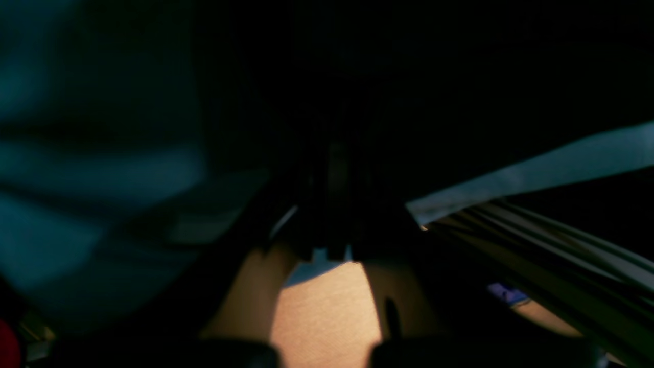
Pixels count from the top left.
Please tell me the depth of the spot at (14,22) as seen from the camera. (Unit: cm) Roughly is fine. 8cm.
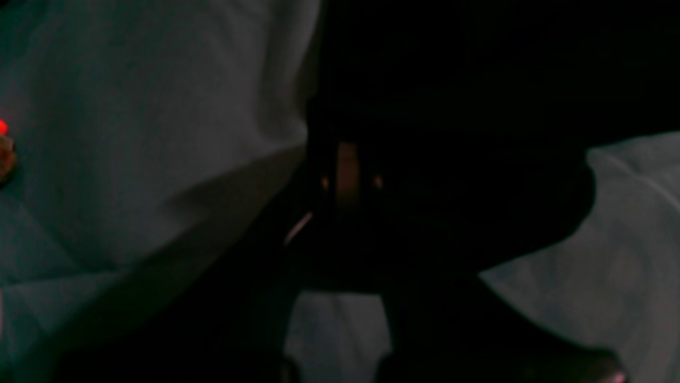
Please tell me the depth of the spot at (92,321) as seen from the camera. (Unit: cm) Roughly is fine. 13cm.
